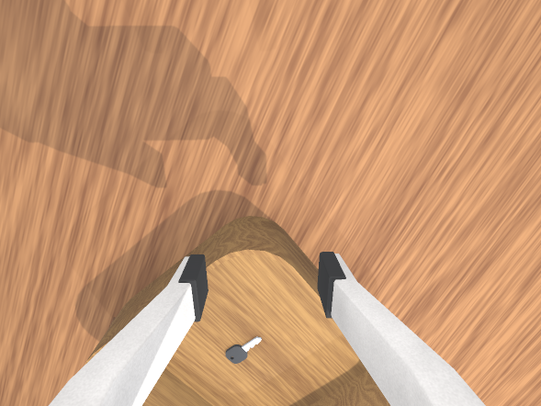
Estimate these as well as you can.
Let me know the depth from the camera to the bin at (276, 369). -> Approximately 31.5 cm.
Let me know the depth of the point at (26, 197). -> Approximately 24.7 cm.
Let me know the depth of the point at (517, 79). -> Approximately 23.6 cm.
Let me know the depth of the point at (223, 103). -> Approximately 23.1 cm.
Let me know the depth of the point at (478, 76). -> Approximately 23.4 cm.
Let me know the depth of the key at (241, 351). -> Approximately 30.1 cm.
